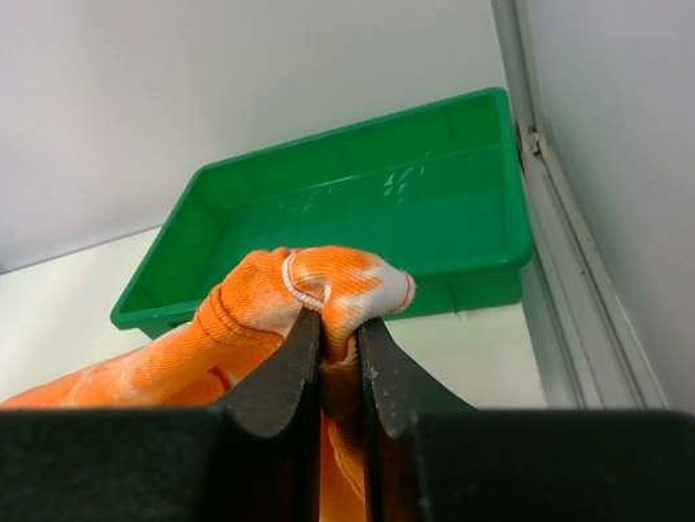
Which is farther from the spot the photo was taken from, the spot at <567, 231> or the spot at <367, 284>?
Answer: the spot at <567, 231>
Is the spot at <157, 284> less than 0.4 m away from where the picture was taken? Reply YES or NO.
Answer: NO
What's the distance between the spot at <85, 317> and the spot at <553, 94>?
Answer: 0.564 m
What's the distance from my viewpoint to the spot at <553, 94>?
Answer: 0.478 m
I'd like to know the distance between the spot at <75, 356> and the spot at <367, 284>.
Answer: 0.535 m
